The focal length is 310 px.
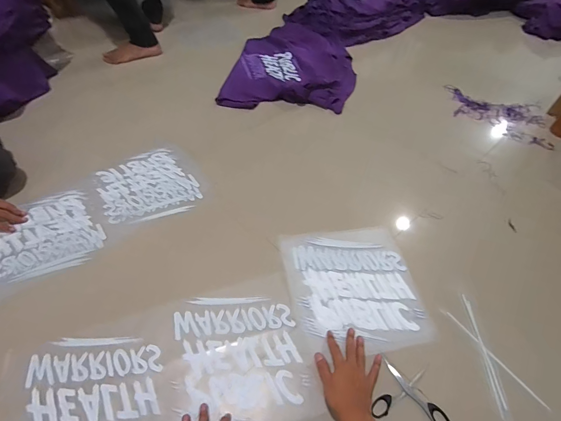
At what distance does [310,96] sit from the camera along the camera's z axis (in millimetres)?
1182

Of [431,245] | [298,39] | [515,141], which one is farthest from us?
[298,39]

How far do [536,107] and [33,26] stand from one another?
195.5 cm

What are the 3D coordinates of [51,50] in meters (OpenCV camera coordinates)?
(-1.175, -0.821, 1.611)

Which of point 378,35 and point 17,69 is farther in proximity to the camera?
point 378,35

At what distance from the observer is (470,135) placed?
1.161 metres

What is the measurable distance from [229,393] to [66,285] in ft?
1.523

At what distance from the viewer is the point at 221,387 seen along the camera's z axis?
0.607m

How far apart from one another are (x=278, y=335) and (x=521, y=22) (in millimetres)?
2251

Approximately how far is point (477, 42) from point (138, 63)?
199.8 centimetres

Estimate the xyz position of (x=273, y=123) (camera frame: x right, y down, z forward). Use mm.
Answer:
(-26, -337, 1225)

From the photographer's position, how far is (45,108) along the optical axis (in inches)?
46.34

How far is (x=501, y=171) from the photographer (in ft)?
3.191

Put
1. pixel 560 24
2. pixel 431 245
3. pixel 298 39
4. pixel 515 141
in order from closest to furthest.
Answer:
pixel 431 245, pixel 515 141, pixel 298 39, pixel 560 24

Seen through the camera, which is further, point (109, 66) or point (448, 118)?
point (109, 66)

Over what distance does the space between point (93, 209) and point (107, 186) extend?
0.089m

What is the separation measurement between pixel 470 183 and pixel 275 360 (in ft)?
2.641

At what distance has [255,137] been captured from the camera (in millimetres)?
1202

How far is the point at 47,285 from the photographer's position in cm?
73.5

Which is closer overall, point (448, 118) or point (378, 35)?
point (448, 118)

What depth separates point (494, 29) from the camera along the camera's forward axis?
74.93 inches

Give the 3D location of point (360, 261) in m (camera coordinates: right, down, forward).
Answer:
(0.199, 0.126, 0.783)

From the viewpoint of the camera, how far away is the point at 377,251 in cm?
80.0
